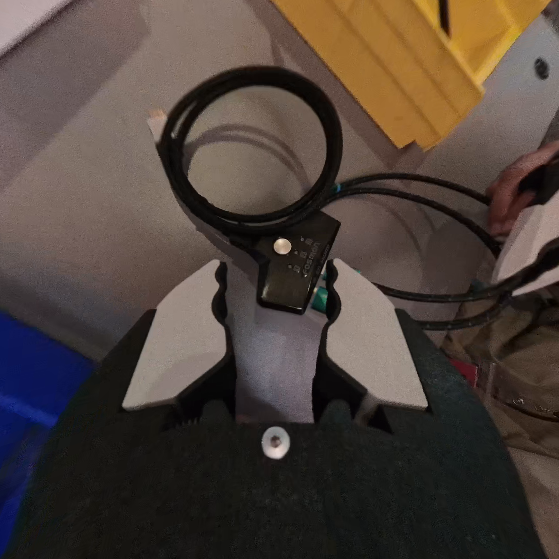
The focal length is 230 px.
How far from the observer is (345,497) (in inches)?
1.65

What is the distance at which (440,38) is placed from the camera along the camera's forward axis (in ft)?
0.61

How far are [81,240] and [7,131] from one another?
0.335 ft

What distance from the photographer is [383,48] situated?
22.1 centimetres

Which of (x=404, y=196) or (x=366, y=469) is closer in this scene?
(x=366, y=469)

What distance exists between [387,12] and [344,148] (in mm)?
107

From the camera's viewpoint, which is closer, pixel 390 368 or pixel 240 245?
pixel 390 368

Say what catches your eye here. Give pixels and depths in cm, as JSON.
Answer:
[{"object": "grey table", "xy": [90, 211], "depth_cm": 20.9}, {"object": "black HDMI switch", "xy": [295, 266], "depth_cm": 17.7}]

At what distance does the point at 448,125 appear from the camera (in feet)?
0.77

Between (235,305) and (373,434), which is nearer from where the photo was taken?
(373,434)

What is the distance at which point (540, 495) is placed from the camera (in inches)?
8.33

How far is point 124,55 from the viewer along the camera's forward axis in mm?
218

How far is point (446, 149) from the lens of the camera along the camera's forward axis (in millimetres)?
319

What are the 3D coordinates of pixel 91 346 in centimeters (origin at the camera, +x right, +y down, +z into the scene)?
(-16.5, 5.9, 20.6)

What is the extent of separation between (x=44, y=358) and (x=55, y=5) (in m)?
0.29

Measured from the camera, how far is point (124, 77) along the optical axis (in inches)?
8.57

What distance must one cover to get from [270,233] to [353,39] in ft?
0.73

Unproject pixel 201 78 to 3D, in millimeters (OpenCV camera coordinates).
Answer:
(-78, -202, 236)
